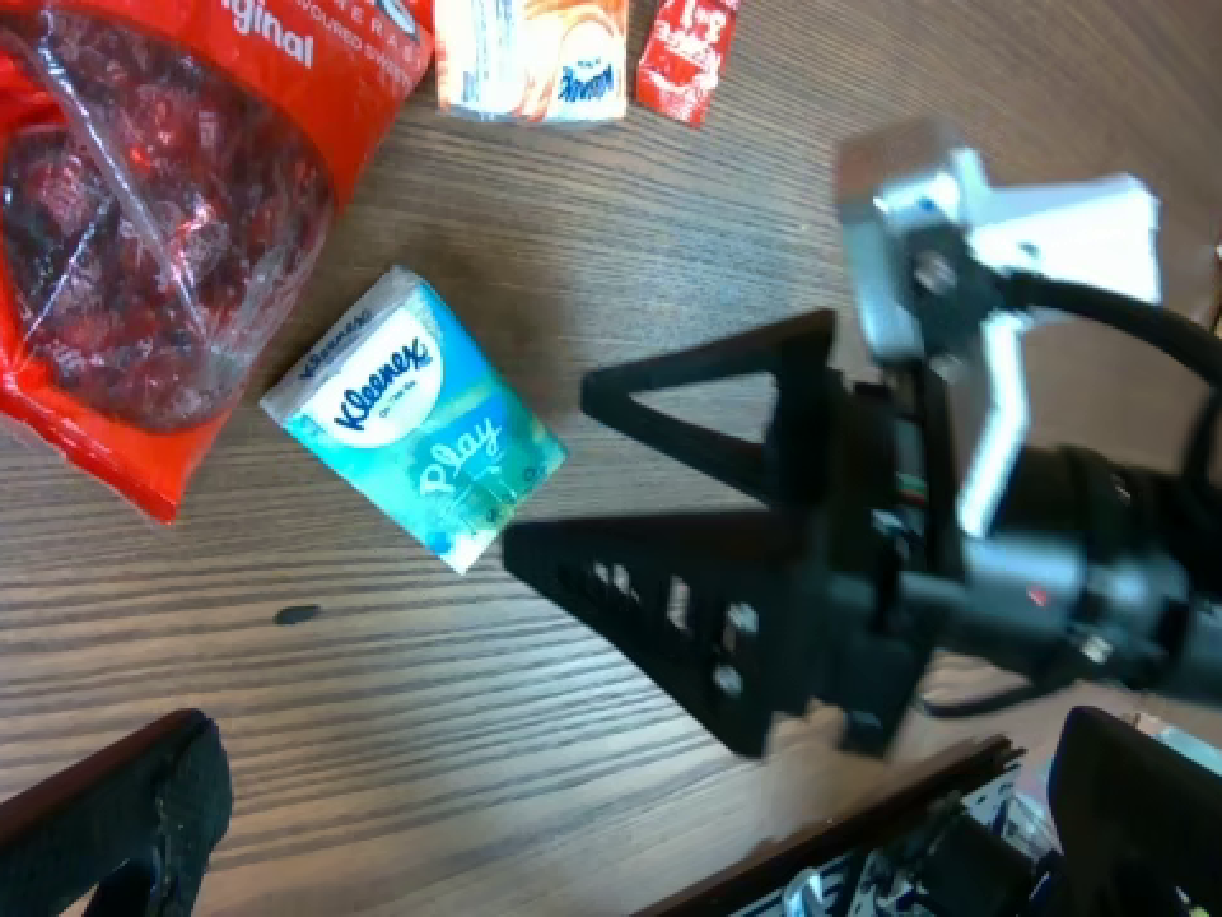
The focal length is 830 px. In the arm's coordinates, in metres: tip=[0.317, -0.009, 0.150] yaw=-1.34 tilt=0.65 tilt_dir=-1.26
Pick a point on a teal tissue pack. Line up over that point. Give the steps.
Teal tissue pack: pixel (398, 406)
Going straight down, the gripper lands at: (279, 407)
Error right in the picture ~ 0.027 m
Error up in the picture ~ -0.002 m
Picture right, in the arm's axes = (cos(yaw), sin(yaw)) = (cos(-1.34), sin(-1.34)) = (0.229, -0.973)
Picture up, in the arm's axes = (-sin(yaw), cos(yaw)) = (0.973, 0.229)
Move = error right * picture right + error up * picture up = 0.027 * (0.229, -0.973) + (-0.002) * (0.973, 0.229) = (0.004, -0.027) m
Target = tip + move = (0.317, -0.009) + (0.004, -0.027) = (0.321, -0.036) m
Length of the move = sqrt(0.004**2 + (-0.027)**2) = 0.027 m
Lined up before the move (within 0.02 m)? 0.027 >= 0.02, so no
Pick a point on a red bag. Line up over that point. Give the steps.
Red bag: pixel (98, 154)
Going straight down, the gripper lands at: (279, 407)
Error right in the picture ~ -0.029 m
Error up in the picture ~ 0.061 m
Picture right, in the arm's axes = (cos(yaw), sin(yaw)) = (cos(-1.34), sin(-1.34)) = (0.229, -0.973)
Picture up, in the arm's axes = (-sin(yaw), cos(yaw)) = (0.973, 0.229)
Move = error right * picture right + error up * picture up = -0.029 * (0.229, -0.973) + 0.061 * (0.973, 0.229) = (0.053, 0.042) m
Target = tip + move = (0.317, -0.009) + (0.053, 0.042) = (0.370, 0.033) m
Length of the move = sqrt(0.053**2 + 0.042**2) = 0.068 m
Lined up before the move (within 0.02 m)? 0.068 >= 0.02, so no
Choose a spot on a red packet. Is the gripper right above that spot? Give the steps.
Red packet: pixel (686, 49)
Going straight down, the gripper lands at: (279, 407)
Error right in the picture ~ 0.141 m
Error up in the picture ~ 0.085 m
Picture right, in the arm's axes = (cos(yaw), sin(yaw)) = (cos(-1.34), sin(-1.34)) = (0.229, -0.973)
Picture up, in the arm's axes = (-sin(yaw), cos(yaw)) = (0.973, 0.229)
Move = error right * picture right + error up * picture up = 0.141 * (0.229, -0.973) + 0.085 * (0.973, 0.229) = (0.115, -0.118) m
Target = tip + move = (0.317, -0.009) + (0.115, -0.118) = (0.432, -0.127) m
Length of the move = sqrt(0.115**2 + (-0.118)**2) = 0.165 m
Lined up (within 0.02 m)? 0.165 >= 0.02, so no
